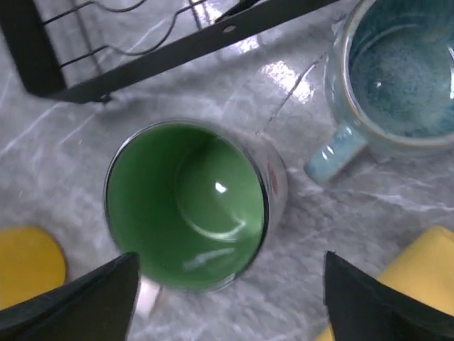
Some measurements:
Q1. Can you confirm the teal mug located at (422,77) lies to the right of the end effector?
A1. yes

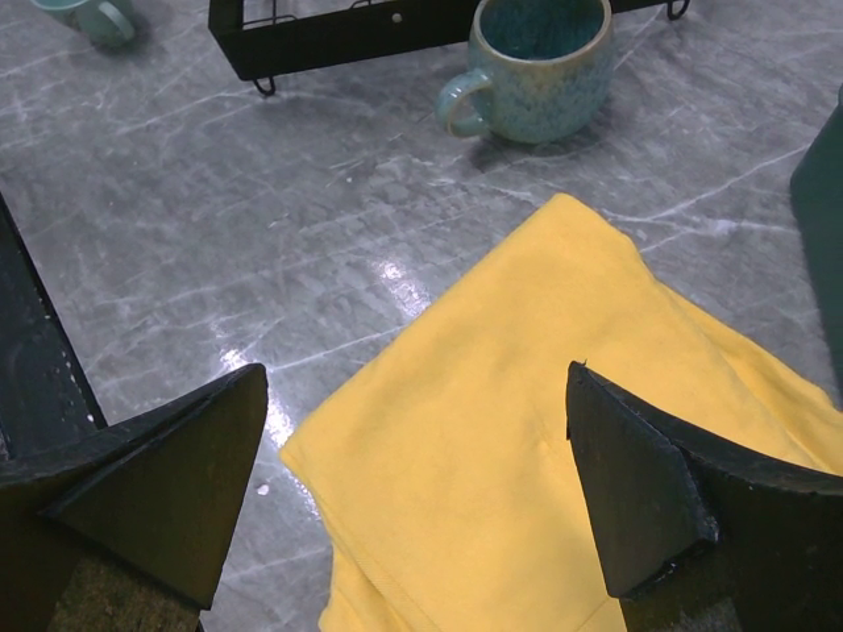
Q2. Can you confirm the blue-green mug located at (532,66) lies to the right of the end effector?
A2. yes

